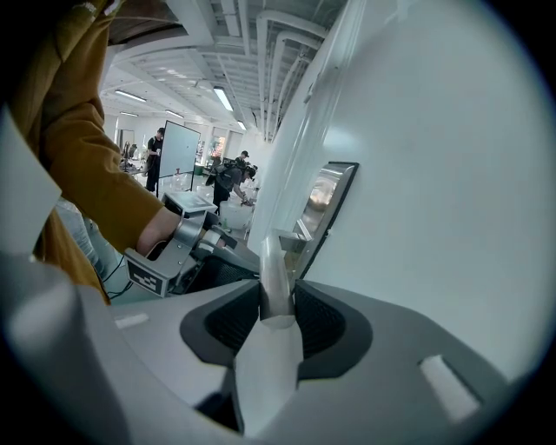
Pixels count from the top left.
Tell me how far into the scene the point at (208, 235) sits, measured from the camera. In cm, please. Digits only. 17.2
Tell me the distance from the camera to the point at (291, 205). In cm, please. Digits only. 28.9
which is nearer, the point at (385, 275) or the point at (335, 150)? point at (385, 275)
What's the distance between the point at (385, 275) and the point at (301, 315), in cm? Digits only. 6.5
